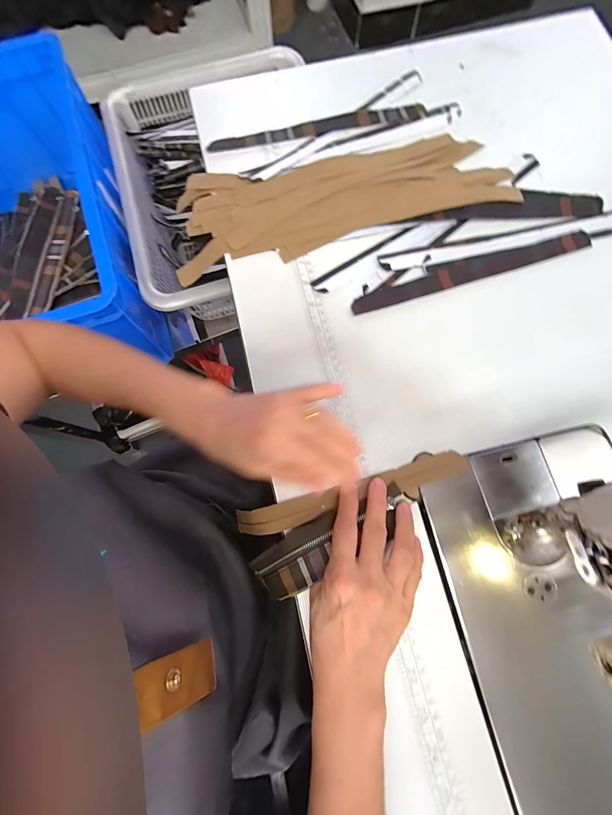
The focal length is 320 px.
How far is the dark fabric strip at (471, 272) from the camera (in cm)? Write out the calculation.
Opposite edges: (352, 304), (588, 236)
Real size ≈ 25.6 cm
Apparent size = √((588 - 352)² + (304 - 236)²) = 246 px
Depth = focal length × real size / apparent size = 320 × 25.6 / 246 = 33.3 cm
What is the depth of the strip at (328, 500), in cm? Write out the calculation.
Opposite edges: (239, 531), (466, 461)
Real size ≈ 21.4 cm
Apparent size = √((466 - 239)² + (531 - 461)²) = 238 px
Depth = focal length × real size / apparent size = 320 × 21.4 / 238 = 28.8 cm
